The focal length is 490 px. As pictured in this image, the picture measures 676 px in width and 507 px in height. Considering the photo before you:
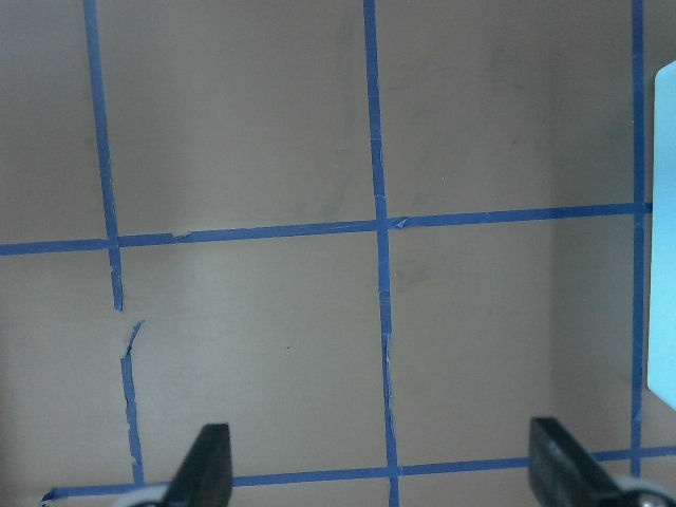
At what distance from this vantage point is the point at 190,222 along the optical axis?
1.456 ft

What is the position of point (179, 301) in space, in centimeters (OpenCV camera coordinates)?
(-15.3, 4.8, 45.2)

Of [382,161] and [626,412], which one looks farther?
[626,412]

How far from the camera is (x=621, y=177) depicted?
444mm

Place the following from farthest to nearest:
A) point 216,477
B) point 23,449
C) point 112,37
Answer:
point 23,449 > point 112,37 > point 216,477

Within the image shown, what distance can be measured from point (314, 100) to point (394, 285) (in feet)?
0.597

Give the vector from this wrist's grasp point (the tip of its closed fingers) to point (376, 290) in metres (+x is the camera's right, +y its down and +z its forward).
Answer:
(0.019, -0.022, 0.294)

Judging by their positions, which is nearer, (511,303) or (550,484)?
(550,484)

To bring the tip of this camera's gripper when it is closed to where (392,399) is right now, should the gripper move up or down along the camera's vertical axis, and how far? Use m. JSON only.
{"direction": "down", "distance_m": 0.083}

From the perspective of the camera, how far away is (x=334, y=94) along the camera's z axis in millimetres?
432

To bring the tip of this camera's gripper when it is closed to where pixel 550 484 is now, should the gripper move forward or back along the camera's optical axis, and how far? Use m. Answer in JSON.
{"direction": "back", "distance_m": 0.030}

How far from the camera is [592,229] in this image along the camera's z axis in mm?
449

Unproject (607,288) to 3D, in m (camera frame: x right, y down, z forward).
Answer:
(0.246, 0.036, 0.456)

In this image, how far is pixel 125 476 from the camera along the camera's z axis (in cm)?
47.1

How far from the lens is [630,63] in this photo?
43.2cm

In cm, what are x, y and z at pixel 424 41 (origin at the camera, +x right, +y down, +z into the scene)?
(7.0, -18.3, 42.8)

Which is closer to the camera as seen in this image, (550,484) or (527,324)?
(550,484)

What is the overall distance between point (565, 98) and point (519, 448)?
0.331 m

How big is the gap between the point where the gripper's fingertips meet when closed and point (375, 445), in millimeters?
337

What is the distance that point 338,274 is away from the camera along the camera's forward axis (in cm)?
45.1

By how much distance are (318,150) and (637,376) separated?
37.1cm

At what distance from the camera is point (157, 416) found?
0.465 metres

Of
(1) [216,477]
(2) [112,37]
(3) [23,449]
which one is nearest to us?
(1) [216,477]

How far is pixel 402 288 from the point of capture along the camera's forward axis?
0.454 meters

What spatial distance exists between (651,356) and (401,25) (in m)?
0.379

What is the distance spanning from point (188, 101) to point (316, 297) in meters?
0.209

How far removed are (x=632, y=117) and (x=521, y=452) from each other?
1.082ft
